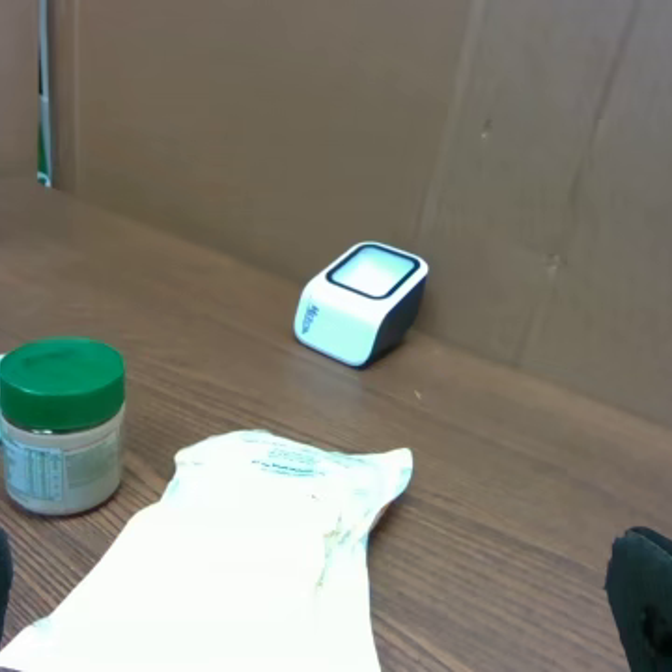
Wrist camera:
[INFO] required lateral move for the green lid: Left.
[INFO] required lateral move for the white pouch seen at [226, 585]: Left.
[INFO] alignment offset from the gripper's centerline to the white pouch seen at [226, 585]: 47mm to the left and 160mm down.
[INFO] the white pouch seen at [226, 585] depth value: 291mm.
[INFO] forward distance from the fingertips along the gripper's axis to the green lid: 214mm.
